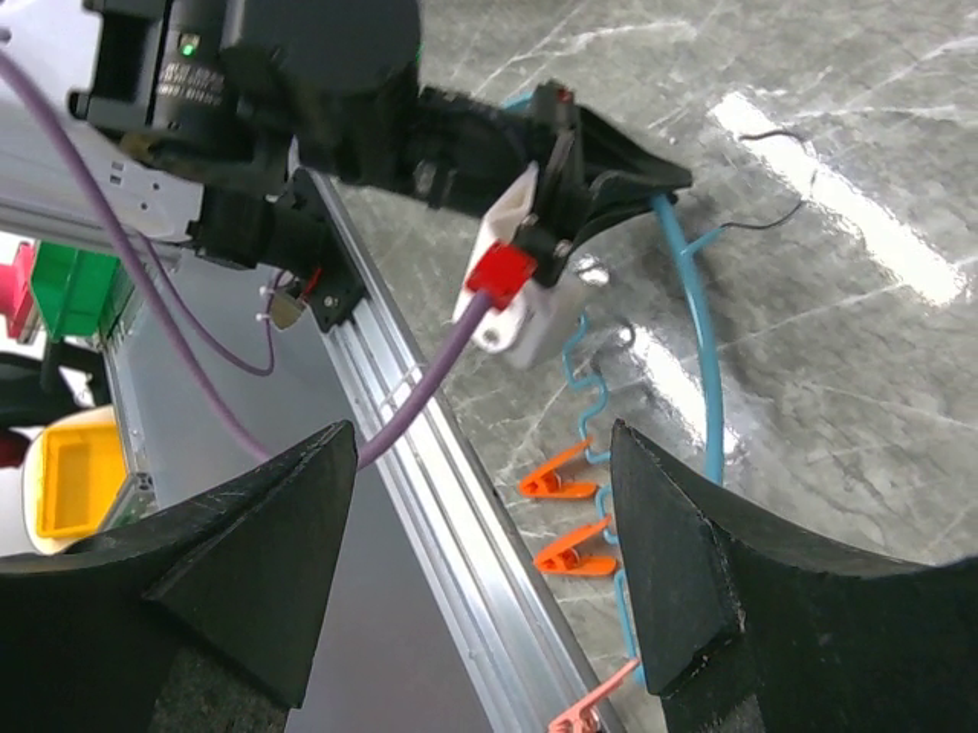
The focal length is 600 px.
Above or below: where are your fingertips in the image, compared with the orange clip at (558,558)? Above.
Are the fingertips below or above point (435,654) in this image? Above.
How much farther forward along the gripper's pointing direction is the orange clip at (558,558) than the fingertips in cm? 7.3 centimeters.
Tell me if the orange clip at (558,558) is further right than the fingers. Yes.
